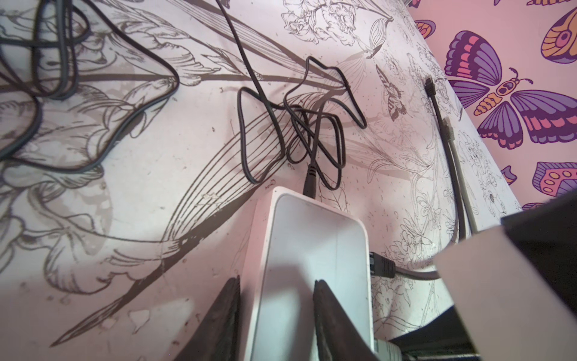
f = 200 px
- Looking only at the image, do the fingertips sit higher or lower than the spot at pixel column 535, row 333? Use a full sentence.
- The fingertips are higher in the image.
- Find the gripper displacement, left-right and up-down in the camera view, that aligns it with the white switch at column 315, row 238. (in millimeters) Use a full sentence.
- Getting the TCP in line with the white switch takes 20 mm right and 15 mm up.
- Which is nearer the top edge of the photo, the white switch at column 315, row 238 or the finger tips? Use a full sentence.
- The white switch at column 315, row 238 is nearer the top of the photo than the finger tips.
